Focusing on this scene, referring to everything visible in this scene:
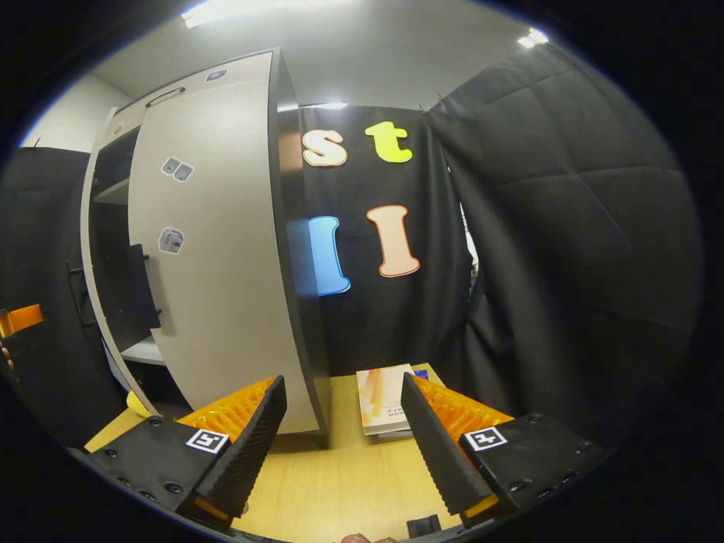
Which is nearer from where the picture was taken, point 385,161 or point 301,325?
point 301,325

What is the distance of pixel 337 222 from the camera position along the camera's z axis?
2.656ft

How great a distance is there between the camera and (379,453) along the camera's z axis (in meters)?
0.424

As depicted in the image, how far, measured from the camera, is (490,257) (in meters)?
0.818

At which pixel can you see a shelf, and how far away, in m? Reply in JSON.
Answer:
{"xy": [148, 351], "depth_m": 0.371}

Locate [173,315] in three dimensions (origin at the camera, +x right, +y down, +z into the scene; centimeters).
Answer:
(-31.9, 8.4, 31.0)

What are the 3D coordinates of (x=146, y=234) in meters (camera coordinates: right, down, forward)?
(-0.348, -0.074, 0.271)

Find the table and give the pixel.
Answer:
(326,483)

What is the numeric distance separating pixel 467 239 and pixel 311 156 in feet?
2.546

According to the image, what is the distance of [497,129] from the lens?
0.611 metres

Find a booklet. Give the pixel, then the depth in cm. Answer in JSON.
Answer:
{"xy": [386, 400], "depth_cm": 53.8}

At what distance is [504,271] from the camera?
2.448 feet

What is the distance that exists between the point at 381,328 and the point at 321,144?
92.0 centimetres

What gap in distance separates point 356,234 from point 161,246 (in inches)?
27.91

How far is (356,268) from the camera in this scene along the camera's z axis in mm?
907

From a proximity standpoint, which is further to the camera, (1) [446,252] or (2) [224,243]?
(1) [446,252]

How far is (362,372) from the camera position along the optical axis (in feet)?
2.241

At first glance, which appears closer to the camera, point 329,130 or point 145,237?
point 145,237

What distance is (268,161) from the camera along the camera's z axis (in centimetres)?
30.6

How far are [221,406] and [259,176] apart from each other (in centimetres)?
33.2
